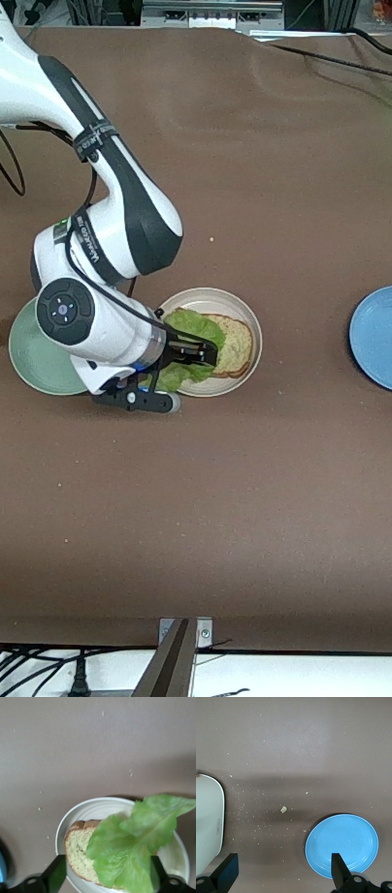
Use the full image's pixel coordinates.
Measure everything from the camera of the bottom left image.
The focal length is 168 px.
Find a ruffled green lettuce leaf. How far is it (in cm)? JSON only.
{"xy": [132, 844], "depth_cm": 18.2}
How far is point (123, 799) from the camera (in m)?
0.210
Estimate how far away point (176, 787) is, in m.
0.208
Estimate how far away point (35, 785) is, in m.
0.272
